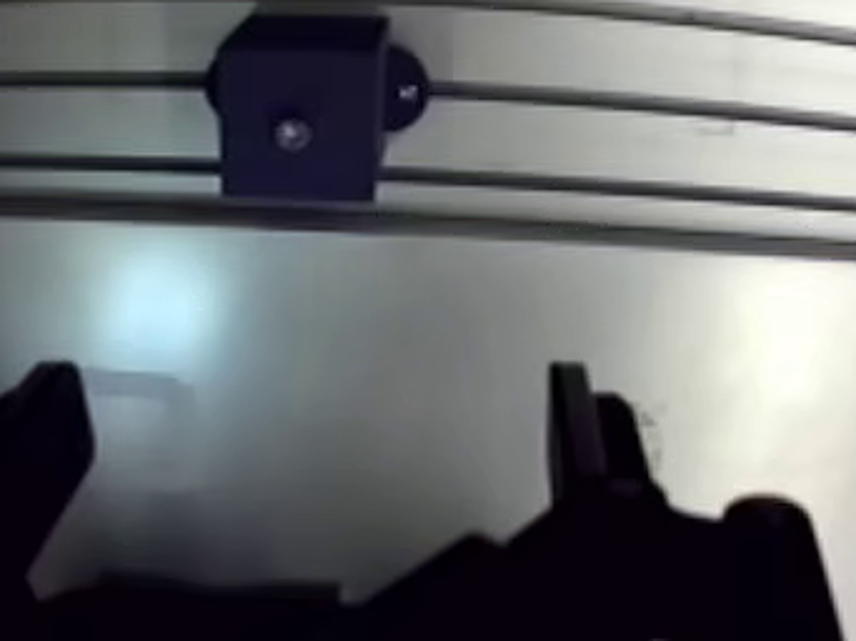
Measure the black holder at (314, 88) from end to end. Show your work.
True size: about 9.0 cm
Edges: (317, 18), (317, 201)
Size in the image = 201 - 18 = 183 px
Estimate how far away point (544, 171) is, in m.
0.524
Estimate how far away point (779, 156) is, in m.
0.523
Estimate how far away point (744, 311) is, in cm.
55.8
